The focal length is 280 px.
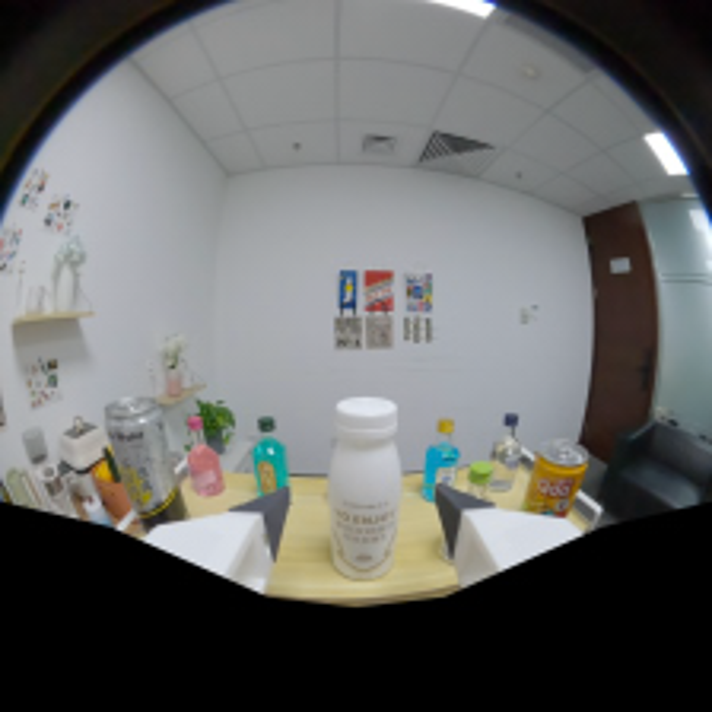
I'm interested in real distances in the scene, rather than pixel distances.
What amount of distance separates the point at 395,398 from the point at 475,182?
1.977 meters

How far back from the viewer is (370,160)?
1767mm

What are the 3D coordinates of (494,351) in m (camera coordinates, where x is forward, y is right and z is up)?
(2.057, 1.117, 0.055)

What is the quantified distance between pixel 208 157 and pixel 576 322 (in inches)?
138.22

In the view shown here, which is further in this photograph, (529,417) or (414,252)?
(529,417)

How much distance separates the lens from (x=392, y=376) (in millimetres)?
2033

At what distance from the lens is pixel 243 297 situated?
6.258 ft

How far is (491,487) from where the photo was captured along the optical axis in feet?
0.931

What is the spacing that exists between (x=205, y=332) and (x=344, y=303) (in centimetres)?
103.5

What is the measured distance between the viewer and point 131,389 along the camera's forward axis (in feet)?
3.156

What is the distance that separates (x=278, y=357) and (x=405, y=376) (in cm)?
94.6

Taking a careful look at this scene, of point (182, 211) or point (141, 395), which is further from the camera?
point (182, 211)

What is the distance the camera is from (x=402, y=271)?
1948 mm

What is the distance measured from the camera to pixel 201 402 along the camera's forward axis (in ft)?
4.415

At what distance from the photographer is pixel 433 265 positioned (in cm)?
195.4

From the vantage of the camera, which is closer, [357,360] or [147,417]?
[147,417]

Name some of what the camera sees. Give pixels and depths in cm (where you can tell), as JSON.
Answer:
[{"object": "shelf", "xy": [49, 319]}, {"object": "small potted plant", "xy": [217, 421], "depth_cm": 127.4}, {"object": "clear bottle", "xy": [506, 449]}, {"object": "blue bottle", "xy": [440, 459], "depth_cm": 27.5}, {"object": "dark door", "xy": [615, 325]}, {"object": "tall silver can", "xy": [141, 459], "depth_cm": 14.8}]

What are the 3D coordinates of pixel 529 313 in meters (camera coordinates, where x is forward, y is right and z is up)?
(2.041, 1.492, 0.388)
